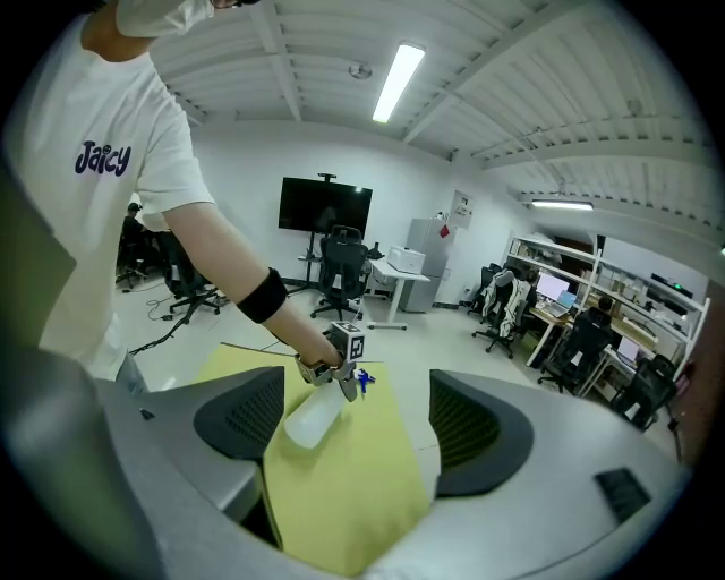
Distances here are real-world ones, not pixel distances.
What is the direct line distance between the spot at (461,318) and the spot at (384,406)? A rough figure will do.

300 cm

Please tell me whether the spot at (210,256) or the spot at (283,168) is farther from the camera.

The spot at (283,168)

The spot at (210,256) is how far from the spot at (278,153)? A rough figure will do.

297 cm

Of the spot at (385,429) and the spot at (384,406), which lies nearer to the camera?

The spot at (385,429)

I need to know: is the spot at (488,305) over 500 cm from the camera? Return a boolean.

False

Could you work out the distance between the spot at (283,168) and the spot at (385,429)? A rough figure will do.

311 cm

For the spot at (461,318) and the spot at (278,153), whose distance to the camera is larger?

The spot at (461,318)

